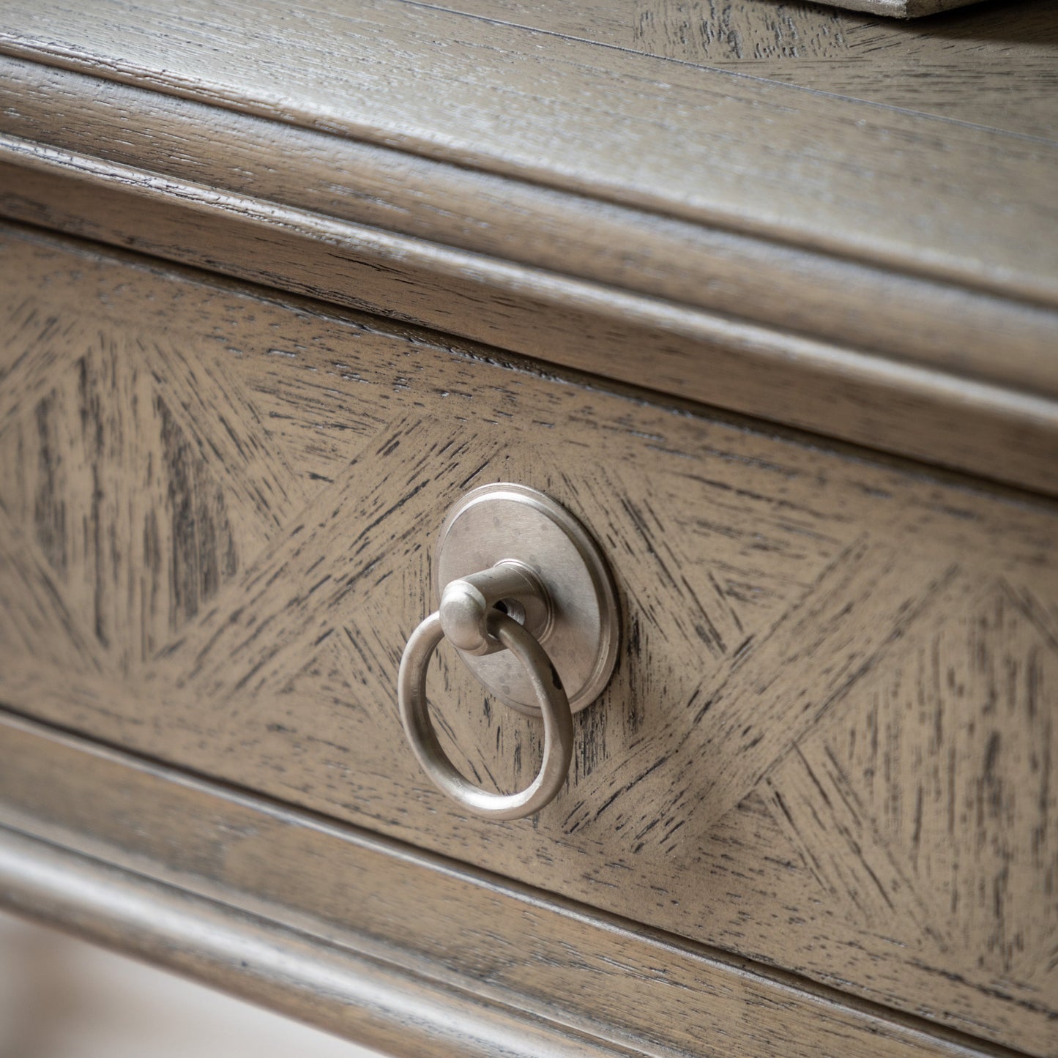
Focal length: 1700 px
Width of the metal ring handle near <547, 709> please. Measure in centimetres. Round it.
4 centimetres.
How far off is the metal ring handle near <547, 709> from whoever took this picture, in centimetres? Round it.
30 centimetres.
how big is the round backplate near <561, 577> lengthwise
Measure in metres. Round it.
0.04 metres.
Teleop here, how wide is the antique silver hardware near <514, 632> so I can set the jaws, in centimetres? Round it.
4 centimetres.
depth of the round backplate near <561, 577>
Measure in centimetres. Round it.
31 centimetres.
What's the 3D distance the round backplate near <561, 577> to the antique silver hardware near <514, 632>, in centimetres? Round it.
2 centimetres.
